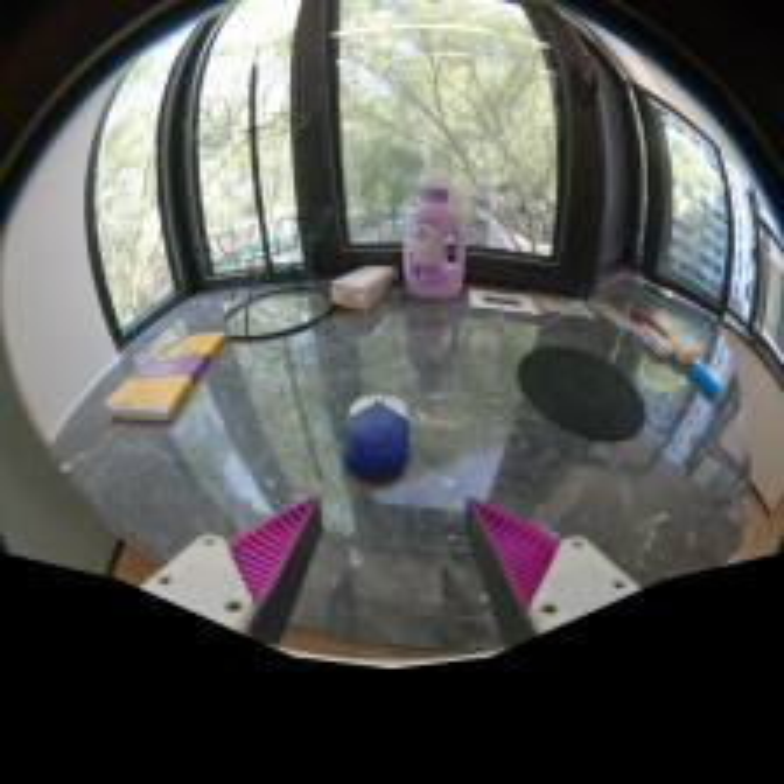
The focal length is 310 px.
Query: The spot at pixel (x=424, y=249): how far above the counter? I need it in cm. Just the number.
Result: 11.2
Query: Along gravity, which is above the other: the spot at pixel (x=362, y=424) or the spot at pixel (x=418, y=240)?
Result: spot at pixel (x=418, y=240)
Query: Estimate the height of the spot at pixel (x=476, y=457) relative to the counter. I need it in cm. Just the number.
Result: 0.0
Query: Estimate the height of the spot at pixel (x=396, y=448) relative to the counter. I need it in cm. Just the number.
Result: 2.6
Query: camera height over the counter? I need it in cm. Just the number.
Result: 24.0
